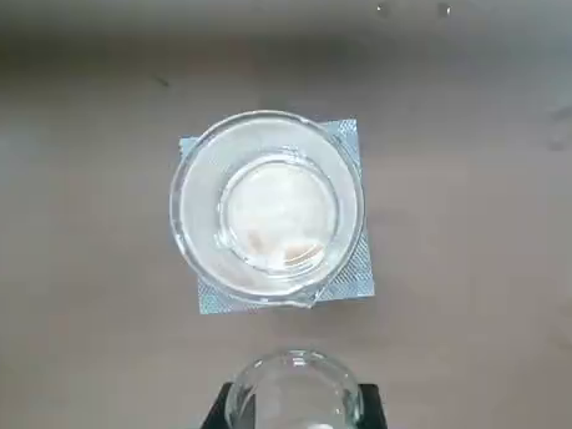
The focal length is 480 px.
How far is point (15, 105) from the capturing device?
492 mm

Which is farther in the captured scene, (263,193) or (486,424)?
(486,424)

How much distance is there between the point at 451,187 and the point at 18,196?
425 millimetres

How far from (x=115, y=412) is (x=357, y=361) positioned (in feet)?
0.803

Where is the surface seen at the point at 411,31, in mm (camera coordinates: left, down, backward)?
(-126, -181, -477)

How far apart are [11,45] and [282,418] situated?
49.5 centimetres

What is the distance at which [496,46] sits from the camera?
474 millimetres

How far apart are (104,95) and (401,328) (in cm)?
37.2

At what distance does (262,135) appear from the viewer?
0.247 metres

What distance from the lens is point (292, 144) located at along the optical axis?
0.250 metres

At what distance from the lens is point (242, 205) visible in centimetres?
34.4

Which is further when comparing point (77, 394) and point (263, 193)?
point (77, 394)

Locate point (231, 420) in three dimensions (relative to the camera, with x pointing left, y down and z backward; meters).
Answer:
(0.014, 0.053, -0.123)

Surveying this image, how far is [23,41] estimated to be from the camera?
0.493 m

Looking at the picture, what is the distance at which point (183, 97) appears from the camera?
48.6 centimetres

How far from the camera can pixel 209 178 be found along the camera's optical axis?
0.247 meters

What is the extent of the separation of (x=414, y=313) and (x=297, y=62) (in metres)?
0.275

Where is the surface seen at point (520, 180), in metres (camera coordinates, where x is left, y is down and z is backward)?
(-0.237, -0.035, -0.470)

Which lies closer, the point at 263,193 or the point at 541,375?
the point at 263,193

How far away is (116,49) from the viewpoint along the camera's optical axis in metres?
0.489

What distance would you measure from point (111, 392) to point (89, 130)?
25.8 cm
